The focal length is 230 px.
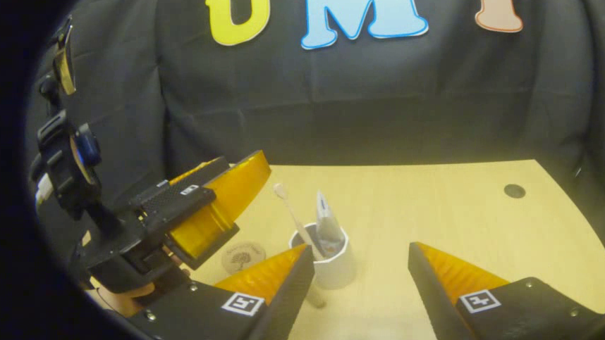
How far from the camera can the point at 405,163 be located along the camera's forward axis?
24.20 inches

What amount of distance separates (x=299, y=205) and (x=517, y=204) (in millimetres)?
486

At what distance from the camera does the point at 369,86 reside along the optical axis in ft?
1.775

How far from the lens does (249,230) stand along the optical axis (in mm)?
464

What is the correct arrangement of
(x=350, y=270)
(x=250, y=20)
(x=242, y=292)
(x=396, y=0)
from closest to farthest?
(x=242, y=292) → (x=350, y=270) → (x=396, y=0) → (x=250, y=20)

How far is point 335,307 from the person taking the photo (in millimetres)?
269

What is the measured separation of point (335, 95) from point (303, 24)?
0.872ft

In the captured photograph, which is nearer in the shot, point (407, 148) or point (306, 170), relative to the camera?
point (407, 148)

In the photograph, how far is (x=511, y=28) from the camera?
25.7 centimetres

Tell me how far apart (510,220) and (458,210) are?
0.372 feet

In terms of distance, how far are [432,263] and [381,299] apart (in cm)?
22.0

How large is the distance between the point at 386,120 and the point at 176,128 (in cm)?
95.1

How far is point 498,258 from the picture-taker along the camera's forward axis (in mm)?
233

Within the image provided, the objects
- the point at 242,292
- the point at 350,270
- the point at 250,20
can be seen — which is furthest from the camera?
the point at 250,20

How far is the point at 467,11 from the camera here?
0.295 meters

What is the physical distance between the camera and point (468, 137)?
48.8 centimetres

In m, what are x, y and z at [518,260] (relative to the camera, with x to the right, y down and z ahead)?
(0.321, 0.183, 0.207)

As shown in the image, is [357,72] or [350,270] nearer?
[350,270]

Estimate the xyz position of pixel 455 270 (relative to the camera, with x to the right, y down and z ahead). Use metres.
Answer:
(0.075, 0.065, 0.089)

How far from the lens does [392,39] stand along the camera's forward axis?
1.446 feet

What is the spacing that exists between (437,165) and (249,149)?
65.3 centimetres

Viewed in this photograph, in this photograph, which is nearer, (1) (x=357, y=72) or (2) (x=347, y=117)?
(1) (x=357, y=72)

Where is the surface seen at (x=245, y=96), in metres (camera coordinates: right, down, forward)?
(-0.214, -0.282, 0.741)
